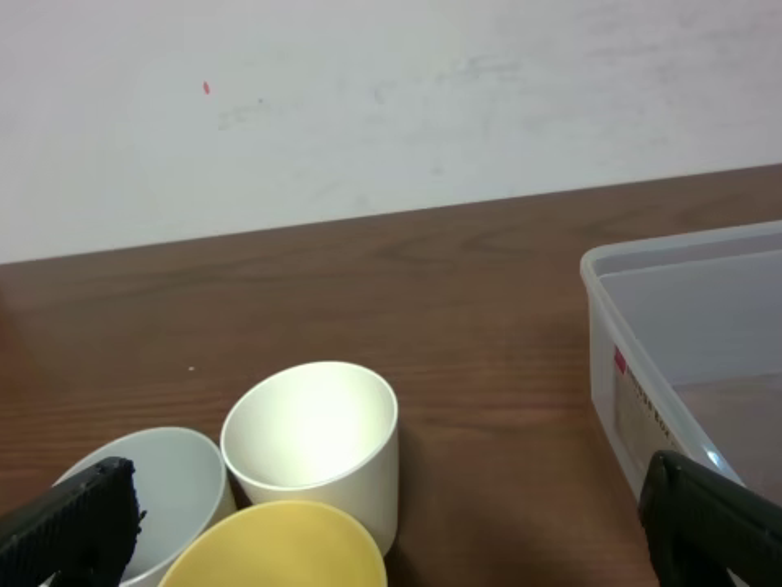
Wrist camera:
In this wrist-cam shot, is the container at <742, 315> on the left or the right side of the fingers?
right
how far is the yellow cup at <285, 543> off the gripper line vertically in the hand cam
I need it in millimetres.
down by 93
The white cup at <307, 442>, left of the hand or right of it?
left
Depth estimate for the white cup at <307, 442>, please. I need it in millimetres.
271
Would a move to the left bring the gripper in line with the yellow cup at <285, 543>? Reply YES or NO.
YES.
